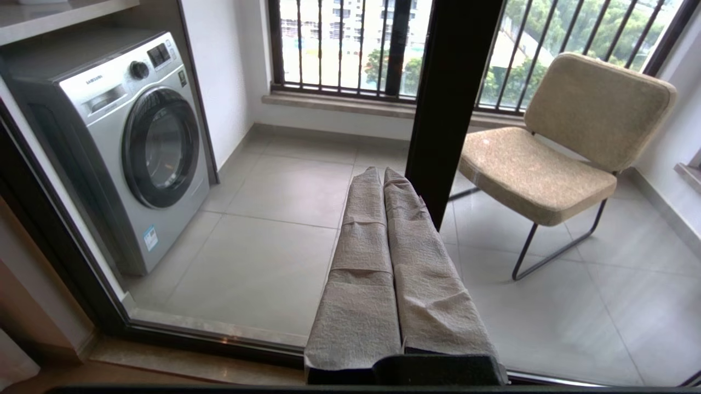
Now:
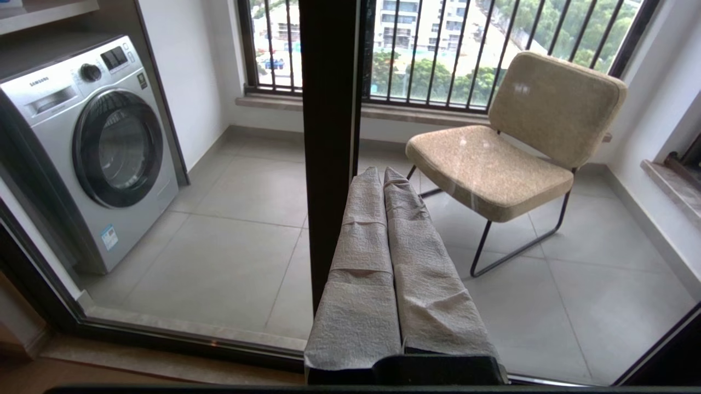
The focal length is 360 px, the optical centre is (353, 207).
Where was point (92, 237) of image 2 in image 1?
[136, 237]
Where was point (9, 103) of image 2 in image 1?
[67, 101]
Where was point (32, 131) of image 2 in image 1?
[88, 130]
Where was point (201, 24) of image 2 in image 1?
[232, 21]
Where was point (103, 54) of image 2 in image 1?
[149, 52]
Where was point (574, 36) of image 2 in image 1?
[609, 39]
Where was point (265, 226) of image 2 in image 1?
[300, 227]
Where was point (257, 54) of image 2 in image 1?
[283, 52]
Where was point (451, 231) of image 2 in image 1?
[486, 234]
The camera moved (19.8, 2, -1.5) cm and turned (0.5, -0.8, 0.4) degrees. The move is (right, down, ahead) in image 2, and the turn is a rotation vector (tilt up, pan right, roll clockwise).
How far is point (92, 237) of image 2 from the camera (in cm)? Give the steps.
In image 1: (136, 237)
Lens distortion: small
With the camera's turn undone = (136, 237) rotated by (-0.5, 0.8, -0.4) degrees = (143, 241)
Shift in x = 143 - 92 = 51 px
Pixels from centre = 143 - 353 = -210 px
Depth = (focal length · move right - pixels from centre · move ahead) / shift = (360 · 19.8 - (-210) · (-1.5)) / 51 = (7128 - 315) / 51 = 6813 / 51 = 133.6 cm
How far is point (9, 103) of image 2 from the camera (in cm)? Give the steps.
In image 1: (67, 101)
Lens distortion: small
With the camera's turn undone = (67, 101) rotated by (-0.5, 0.8, -0.4) degrees = (75, 107)
Shift in x = 75 - 9 = 66 px
Pixels from centre = 75 - 353 = -278 px
Depth = (focal length · move right - pixels from centre · move ahead) / shift = (360 · 19.8 - (-278) · (-1.5)) / 66 = (7128 - 417) / 66 = 6711 / 66 = 101.7 cm
